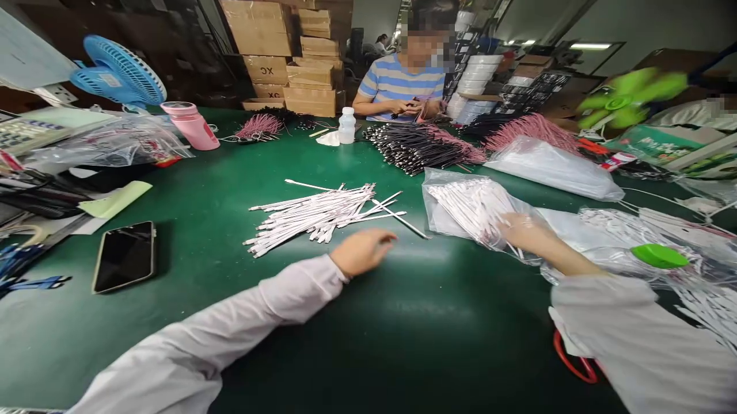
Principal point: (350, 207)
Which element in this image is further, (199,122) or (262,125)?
(262,125)

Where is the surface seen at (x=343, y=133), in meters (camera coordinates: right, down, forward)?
(-0.031, -0.412, 0.769)

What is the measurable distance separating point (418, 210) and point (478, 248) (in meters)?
0.184

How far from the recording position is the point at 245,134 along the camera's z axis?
0.787m

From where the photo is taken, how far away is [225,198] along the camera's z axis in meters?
0.523

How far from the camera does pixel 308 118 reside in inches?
40.67

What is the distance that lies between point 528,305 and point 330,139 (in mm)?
928

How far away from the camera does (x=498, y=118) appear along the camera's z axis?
1.025 meters

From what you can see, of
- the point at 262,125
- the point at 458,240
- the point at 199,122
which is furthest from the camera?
the point at 262,125

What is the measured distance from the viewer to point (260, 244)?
1.288 feet

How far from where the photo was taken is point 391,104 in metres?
1.149

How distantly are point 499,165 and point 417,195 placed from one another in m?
0.480

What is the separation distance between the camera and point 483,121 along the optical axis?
1.026 metres

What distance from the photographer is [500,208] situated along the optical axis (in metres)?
0.486

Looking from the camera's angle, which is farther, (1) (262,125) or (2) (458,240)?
(1) (262,125)

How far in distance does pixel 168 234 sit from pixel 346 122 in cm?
74.5

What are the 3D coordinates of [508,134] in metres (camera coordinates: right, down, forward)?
(0.852, -0.517, 0.980)

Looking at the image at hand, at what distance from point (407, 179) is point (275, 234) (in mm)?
482

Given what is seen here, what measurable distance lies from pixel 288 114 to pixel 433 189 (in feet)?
3.029

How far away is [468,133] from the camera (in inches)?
39.69

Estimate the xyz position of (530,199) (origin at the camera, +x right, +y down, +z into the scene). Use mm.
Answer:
(660, -36, 666)

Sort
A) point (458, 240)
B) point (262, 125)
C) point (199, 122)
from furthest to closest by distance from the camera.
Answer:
point (262, 125) > point (199, 122) > point (458, 240)
